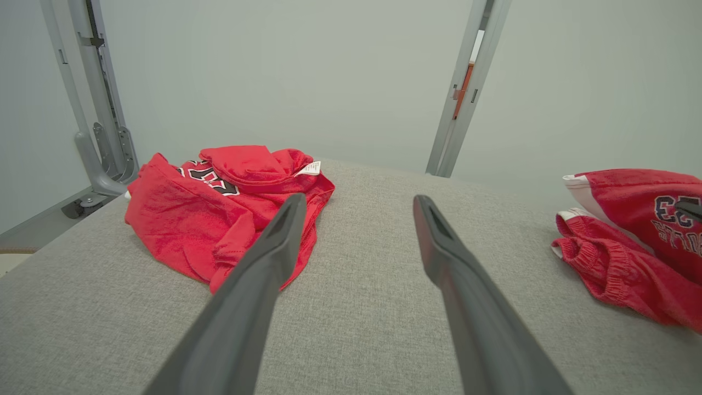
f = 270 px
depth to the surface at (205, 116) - 31.7 in.
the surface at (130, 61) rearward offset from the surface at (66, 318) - 21.8 in.
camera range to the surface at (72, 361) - 6.8 in.
